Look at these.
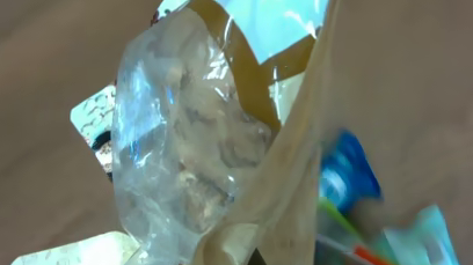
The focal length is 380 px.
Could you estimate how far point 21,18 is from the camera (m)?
0.450 m
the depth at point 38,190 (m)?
0.394 m
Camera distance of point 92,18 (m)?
0.430 m
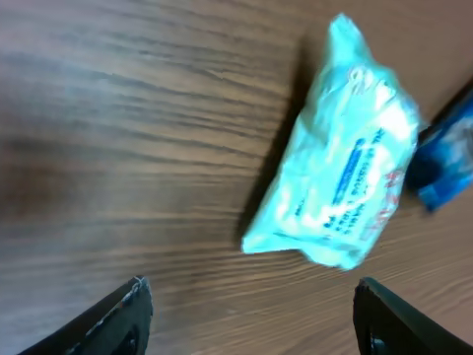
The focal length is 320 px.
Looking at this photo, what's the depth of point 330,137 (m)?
0.157 m
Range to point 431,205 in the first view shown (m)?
0.318 m
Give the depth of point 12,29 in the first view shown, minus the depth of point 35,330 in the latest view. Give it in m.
0.315 m
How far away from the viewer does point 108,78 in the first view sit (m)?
0.409 m
